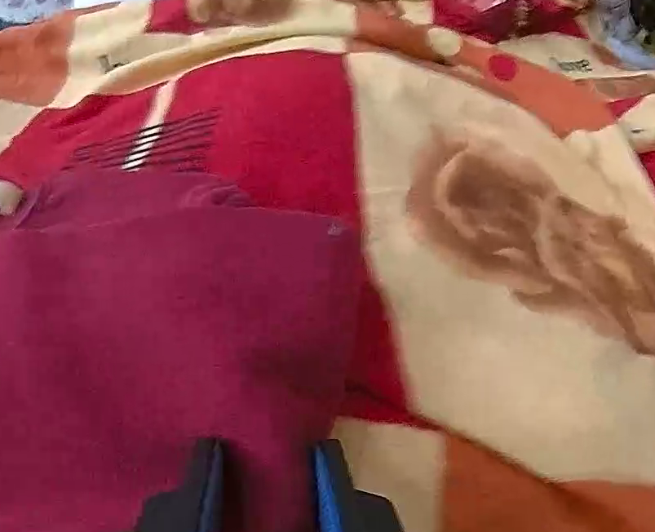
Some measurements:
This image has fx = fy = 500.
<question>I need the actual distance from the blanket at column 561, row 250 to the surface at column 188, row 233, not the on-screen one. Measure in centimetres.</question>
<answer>20.3 cm</answer>
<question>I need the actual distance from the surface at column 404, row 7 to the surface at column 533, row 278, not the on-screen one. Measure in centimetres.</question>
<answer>51.5 cm</answer>
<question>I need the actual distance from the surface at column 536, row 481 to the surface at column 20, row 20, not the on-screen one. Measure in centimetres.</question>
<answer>91.9 cm</answer>
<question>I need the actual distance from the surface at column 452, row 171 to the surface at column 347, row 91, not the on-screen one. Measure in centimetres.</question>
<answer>8.4 cm</answer>
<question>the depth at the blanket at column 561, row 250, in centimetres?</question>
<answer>26.1 cm</answer>
